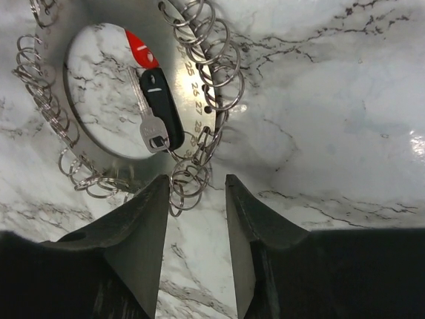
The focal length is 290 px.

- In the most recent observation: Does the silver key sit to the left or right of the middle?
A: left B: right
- A
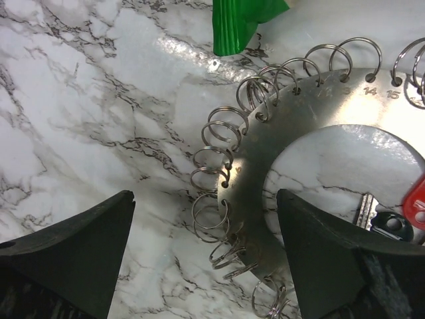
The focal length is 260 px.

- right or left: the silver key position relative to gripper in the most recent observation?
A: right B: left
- A
